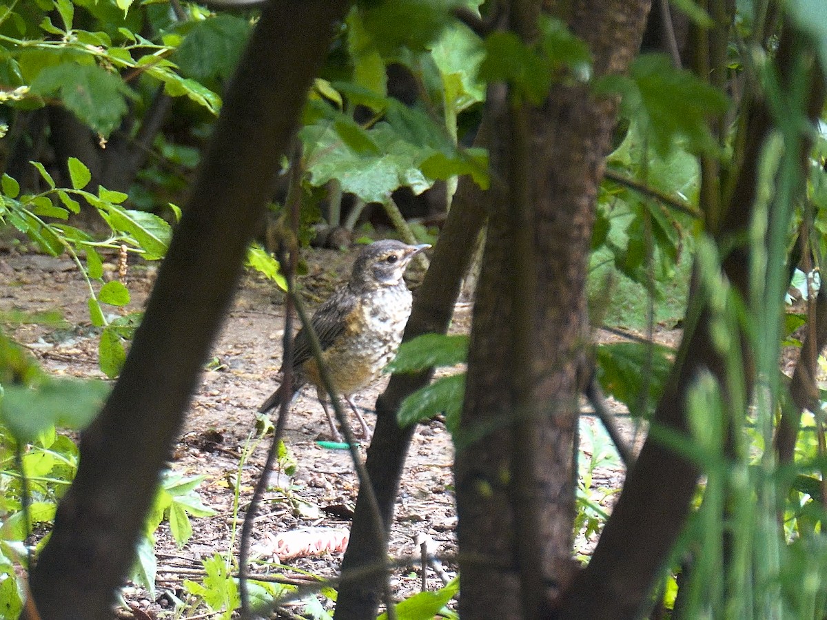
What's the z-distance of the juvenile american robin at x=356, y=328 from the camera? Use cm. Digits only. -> 126.0
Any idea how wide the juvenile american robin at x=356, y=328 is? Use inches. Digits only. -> 2.7
